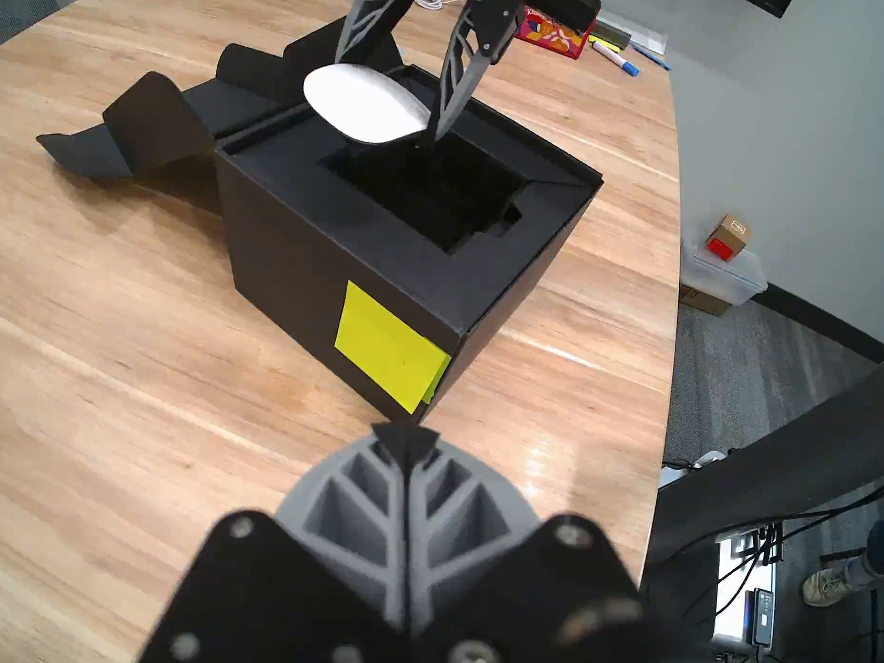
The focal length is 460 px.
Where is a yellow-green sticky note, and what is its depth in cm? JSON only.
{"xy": [388, 355], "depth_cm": 31.9}
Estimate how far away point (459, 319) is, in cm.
27.0
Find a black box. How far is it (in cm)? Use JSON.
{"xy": [315, 263], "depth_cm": 31.2}
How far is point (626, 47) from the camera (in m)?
1.034
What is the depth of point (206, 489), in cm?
31.9
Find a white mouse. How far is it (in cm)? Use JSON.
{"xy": [362, 111], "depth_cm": 22.4}
